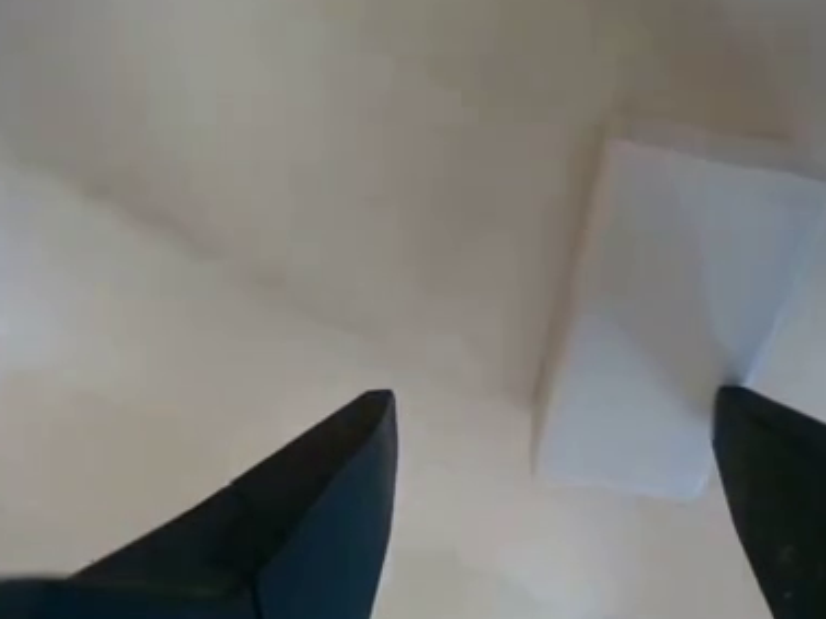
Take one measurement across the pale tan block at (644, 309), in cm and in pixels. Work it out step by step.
Real size: about 3.4 cm
Endpoints: (570, 290), (765, 341)
Size in the image = sqrt((765 - 570)^2 + (341 - 290)^2) = 202 px
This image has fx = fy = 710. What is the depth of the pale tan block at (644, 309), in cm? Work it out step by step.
Depth = focal length * real size / size in the image = 710 * 3.4 / 202 = 12.0 cm
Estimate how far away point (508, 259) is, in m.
0.118
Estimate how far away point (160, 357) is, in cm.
13.9
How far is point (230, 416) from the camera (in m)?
0.146
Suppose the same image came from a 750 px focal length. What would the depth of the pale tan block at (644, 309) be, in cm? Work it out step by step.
Depth = focal length * real size / size in the image = 750 * 3.4 / 202 = 12.6 cm
